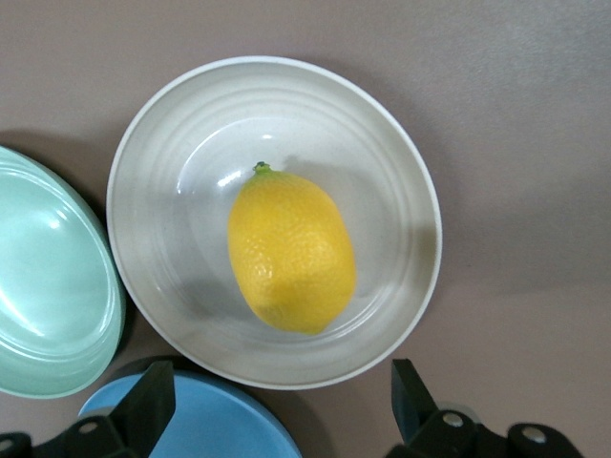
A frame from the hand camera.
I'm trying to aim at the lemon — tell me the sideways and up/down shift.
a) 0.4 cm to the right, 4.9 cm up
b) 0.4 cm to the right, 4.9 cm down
a) 0.4 cm to the right, 4.9 cm up
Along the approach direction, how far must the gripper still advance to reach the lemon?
1.0 cm
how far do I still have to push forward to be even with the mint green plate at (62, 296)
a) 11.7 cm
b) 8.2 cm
a) 11.7 cm
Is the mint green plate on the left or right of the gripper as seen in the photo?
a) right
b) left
b) left
